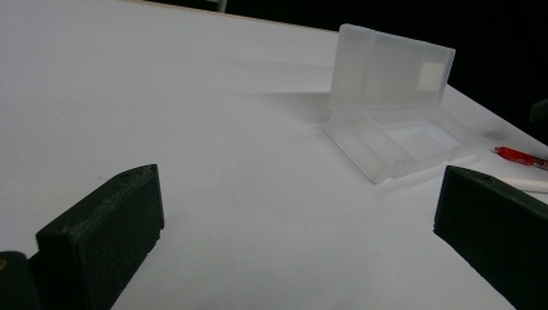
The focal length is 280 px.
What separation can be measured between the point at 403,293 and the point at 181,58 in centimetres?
27.1

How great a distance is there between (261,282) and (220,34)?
0.324 metres

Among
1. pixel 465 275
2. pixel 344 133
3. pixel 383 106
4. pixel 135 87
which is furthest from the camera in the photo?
pixel 383 106

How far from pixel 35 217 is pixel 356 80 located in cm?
24.5

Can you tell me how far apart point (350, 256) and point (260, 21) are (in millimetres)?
420

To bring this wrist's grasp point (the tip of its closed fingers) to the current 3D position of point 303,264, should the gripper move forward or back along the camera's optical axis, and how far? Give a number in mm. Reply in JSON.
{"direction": "forward", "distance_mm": 36}

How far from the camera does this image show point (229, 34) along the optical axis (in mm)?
376

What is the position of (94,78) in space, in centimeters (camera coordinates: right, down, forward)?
(-13.8, -5.9, 21.4)

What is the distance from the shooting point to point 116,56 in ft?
0.808

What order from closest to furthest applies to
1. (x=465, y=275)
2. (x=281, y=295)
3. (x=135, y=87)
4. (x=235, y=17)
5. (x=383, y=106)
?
(x=281, y=295)
(x=465, y=275)
(x=135, y=87)
(x=383, y=106)
(x=235, y=17)

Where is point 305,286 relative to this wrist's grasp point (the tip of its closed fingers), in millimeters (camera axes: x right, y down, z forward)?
(6, 59, 28)

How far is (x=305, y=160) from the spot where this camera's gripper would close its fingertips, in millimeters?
107

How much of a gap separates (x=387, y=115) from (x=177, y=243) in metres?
0.267

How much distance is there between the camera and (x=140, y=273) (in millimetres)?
121

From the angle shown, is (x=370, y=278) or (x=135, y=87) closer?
(x=370, y=278)

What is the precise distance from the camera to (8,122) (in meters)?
0.159

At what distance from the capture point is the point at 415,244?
189mm

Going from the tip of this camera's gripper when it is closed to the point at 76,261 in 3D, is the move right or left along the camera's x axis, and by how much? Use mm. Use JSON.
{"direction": "left", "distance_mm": 46}

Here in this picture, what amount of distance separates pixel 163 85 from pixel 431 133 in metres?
0.308

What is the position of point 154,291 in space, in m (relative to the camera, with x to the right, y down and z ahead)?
(-0.051, 0.057, 0.118)

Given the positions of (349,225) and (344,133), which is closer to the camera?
(349,225)

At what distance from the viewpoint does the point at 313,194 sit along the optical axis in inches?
7.62

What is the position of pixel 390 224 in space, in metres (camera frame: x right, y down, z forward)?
(0.082, 0.048, 0.196)

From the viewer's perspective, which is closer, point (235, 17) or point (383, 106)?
point (383, 106)

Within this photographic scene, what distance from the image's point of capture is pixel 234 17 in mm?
437

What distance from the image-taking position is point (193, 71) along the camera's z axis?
0.882ft

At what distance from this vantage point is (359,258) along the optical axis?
0.165m
